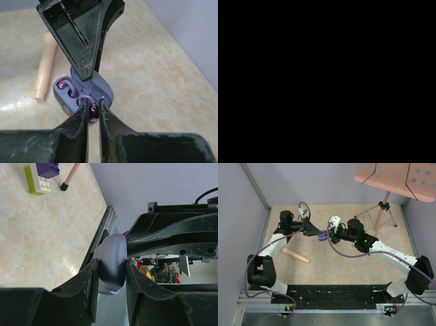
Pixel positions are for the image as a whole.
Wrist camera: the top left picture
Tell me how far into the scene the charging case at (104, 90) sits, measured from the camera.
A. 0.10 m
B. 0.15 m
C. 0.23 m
B
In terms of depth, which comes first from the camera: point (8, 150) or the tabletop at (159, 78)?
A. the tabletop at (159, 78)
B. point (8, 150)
B
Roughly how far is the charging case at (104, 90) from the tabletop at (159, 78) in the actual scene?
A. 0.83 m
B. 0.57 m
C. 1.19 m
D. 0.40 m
D
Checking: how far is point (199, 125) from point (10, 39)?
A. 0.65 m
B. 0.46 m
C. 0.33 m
A
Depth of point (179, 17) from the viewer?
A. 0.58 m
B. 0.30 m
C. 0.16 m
A
